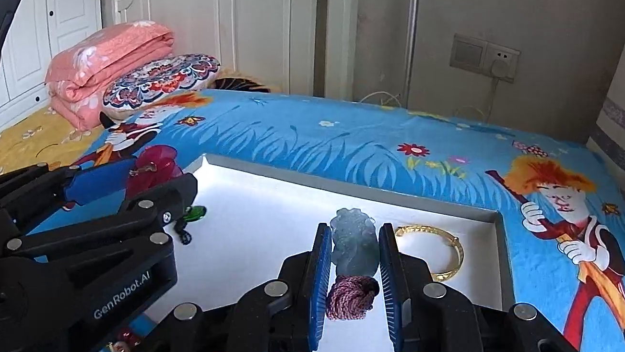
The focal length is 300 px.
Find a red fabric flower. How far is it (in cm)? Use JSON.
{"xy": [414, 150], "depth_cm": 37.2}
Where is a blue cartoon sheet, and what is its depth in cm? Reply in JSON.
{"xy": [584, 263], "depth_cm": 21.4}
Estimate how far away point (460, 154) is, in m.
0.375
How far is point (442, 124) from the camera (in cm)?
44.3
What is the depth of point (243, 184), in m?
0.276
